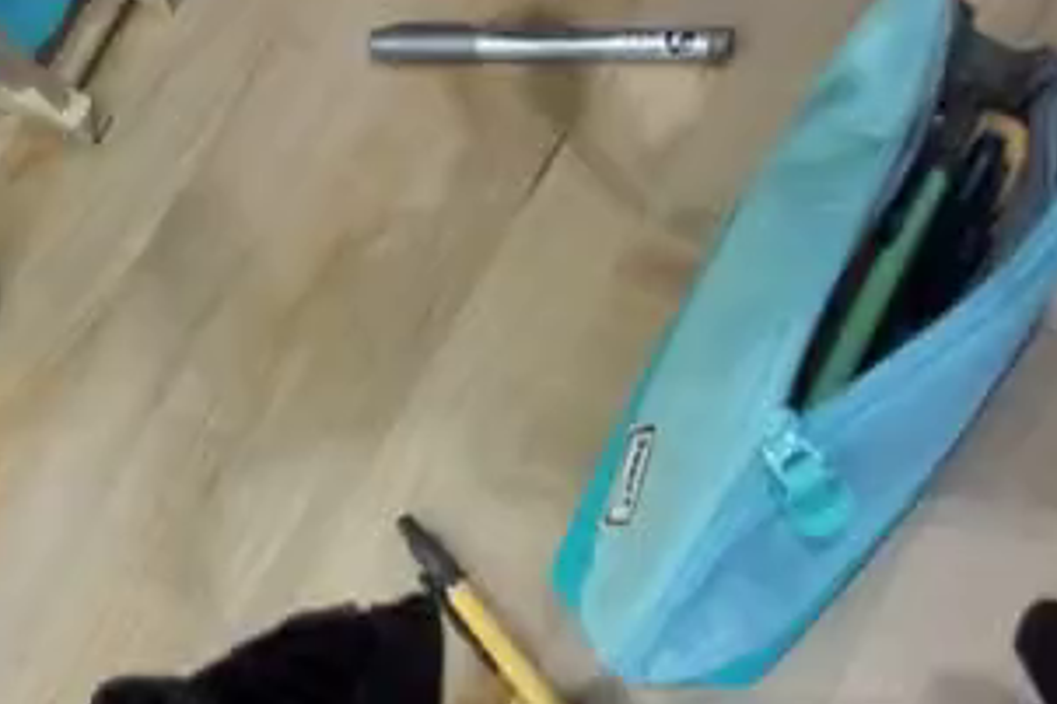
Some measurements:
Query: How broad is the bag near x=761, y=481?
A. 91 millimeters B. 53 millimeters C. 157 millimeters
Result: A.
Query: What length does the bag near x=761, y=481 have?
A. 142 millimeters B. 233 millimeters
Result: B.
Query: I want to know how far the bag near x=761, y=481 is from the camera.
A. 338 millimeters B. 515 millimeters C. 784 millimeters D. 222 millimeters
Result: A.
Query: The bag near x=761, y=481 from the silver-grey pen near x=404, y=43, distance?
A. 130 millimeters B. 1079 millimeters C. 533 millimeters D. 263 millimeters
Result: D.
